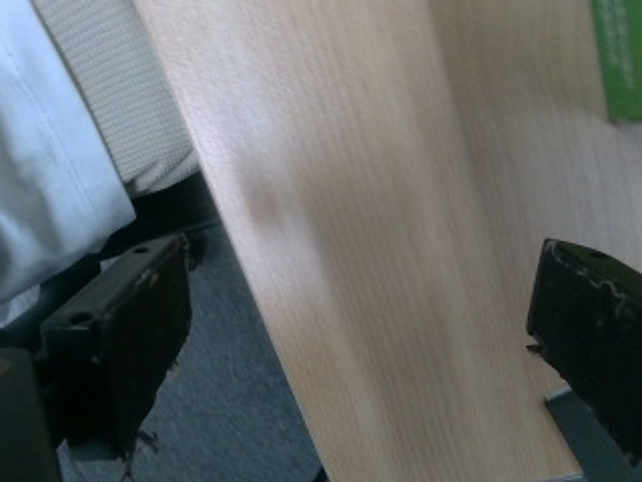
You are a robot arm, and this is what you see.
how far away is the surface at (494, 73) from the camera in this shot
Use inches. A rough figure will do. ~5 inches
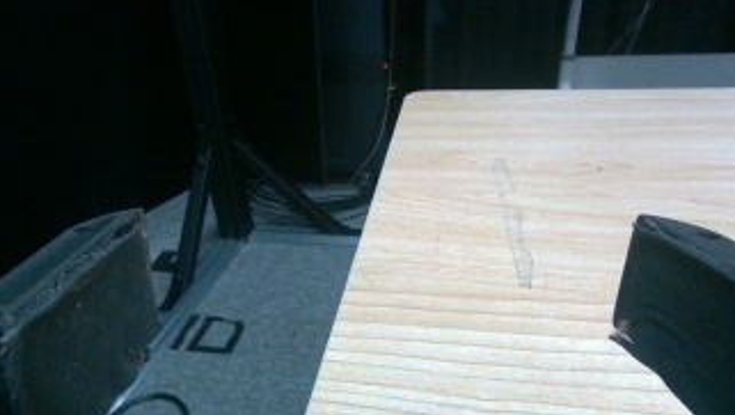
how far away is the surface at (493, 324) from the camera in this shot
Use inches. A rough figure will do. ~8 inches
